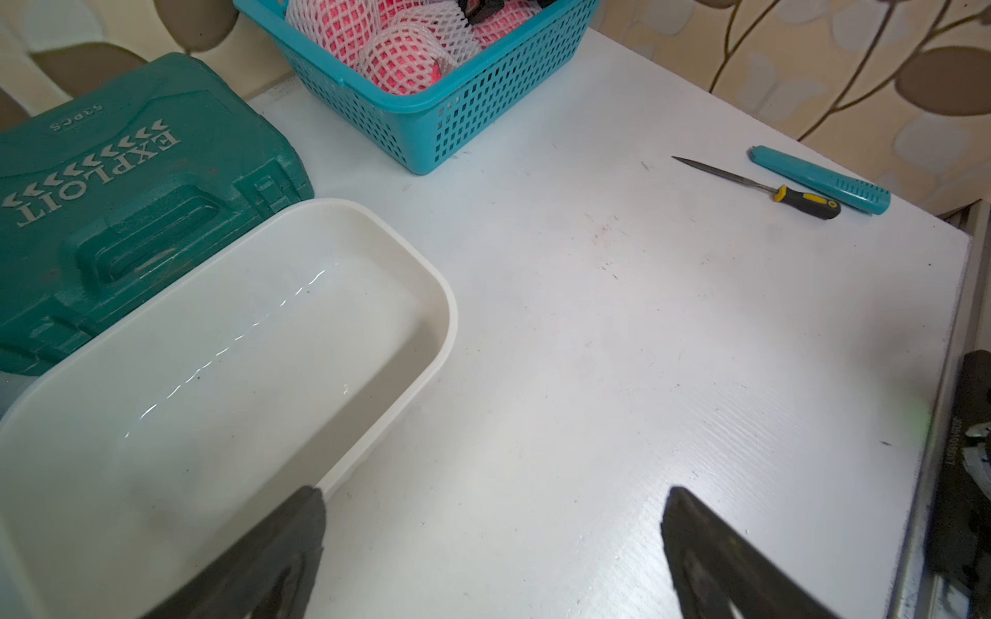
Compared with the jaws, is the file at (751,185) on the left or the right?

right

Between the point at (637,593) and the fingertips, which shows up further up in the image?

the fingertips

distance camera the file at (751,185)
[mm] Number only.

381

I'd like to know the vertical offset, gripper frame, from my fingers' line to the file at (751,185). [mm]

27 up

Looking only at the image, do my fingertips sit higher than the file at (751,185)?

no

